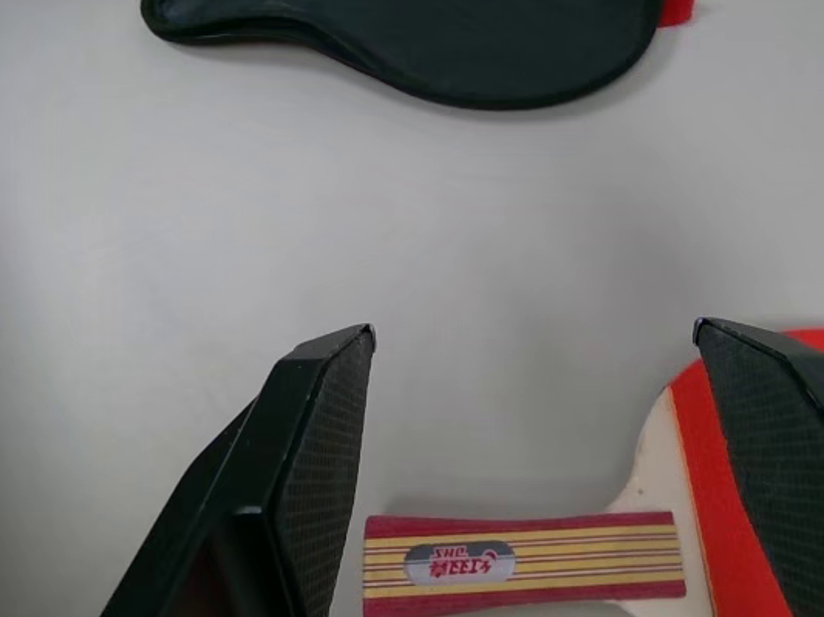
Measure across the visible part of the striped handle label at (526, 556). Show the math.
Actual size ≈ 9.4 cm
Endpoints: (364, 572), (678, 541)
Size in the image = √((678 - 364)² + (572 - 541)²) = 316 px
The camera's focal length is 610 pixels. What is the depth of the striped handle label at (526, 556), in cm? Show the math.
Distance = focal length × actual size / size in the image = 610 × 9.4 / 316 = 18.1 cm
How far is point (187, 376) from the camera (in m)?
0.219
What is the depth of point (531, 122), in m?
0.282
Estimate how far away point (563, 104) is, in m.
0.286
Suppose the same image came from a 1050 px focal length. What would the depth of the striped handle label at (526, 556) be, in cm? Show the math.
Distance = focal length × actual size / size in the image = 1050 × 9.4 / 316 = 31.2 cm
